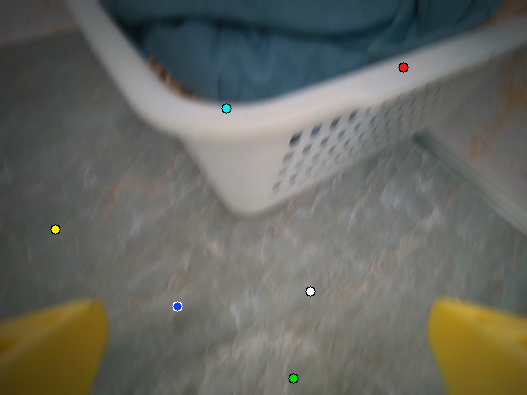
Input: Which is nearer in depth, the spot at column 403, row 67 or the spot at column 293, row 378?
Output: the spot at column 403, row 67
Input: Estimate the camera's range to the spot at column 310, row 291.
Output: ~0.171 m
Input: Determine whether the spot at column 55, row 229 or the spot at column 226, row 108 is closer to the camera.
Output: the spot at column 226, row 108
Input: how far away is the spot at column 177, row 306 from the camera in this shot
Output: ~0.166 m
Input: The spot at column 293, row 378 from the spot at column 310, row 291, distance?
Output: ~0.043 m
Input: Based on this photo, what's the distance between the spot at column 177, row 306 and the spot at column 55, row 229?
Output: ~0.095 m
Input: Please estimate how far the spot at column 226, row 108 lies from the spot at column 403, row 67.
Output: ~0.067 m
